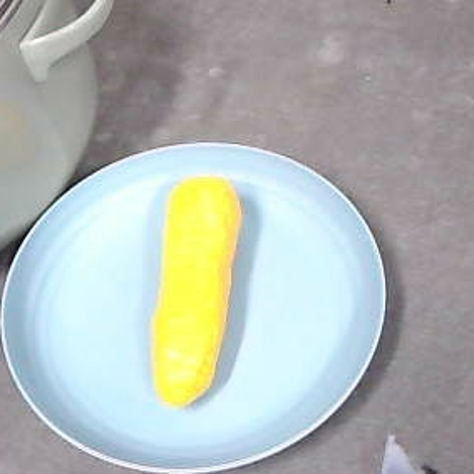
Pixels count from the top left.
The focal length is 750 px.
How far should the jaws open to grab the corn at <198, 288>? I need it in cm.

Maybe 3.6 centimetres.

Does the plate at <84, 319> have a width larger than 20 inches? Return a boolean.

false

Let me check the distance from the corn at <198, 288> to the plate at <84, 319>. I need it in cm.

~7.3 centimetres

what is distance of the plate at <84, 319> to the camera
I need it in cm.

Roughly 41.6 centimetres.

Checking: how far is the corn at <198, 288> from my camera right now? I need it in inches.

Looks like 14.8 inches.

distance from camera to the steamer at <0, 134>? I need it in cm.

That's 37.7 centimetres.

